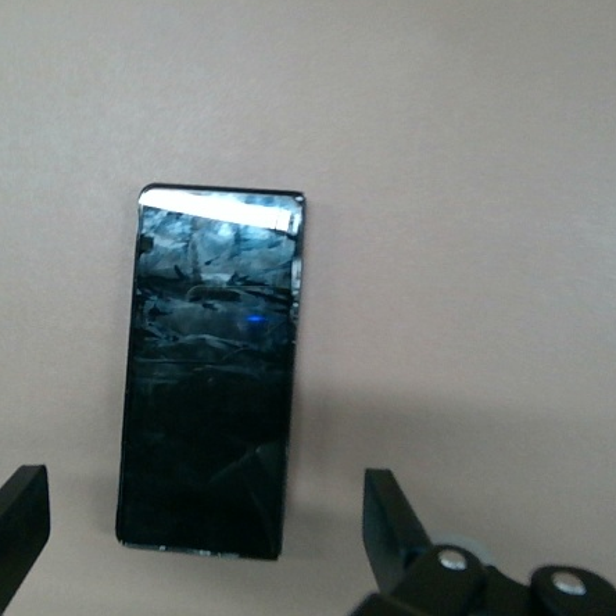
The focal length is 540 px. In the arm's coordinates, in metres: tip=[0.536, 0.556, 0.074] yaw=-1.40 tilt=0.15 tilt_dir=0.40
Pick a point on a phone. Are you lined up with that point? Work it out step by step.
Phone: at (211, 394)
Going straight down, the gripper lands at: (224, 434)
Offset right in the picture ≈ -0.005 m
Offset up in the picture ≈ 0.017 m
Picture right, in the arm's axes = (cos(yaw), sin(yaw)) = (cos(-1.40), sin(-1.40)) = (0.170, -0.985)
Picture up, in the arm's axes = (-sin(yaw), cos(yaw)) = (0.985, 0.170)
Move = offset right × picture right + offset up × picture up = -0.005 × (0.170, -0.985) + 0.017 × (0.985, 0.170) = (0.016, 0.008) m
New position = tip + move = (0.536, 0.556) + (0.016, 0.008) = (0.552, 0.564) m
Distance to move = √(0.016² + 0.008²) = 0.018 m
Lined up (within 0.02 m)? 0.018 < 0.02, so yes
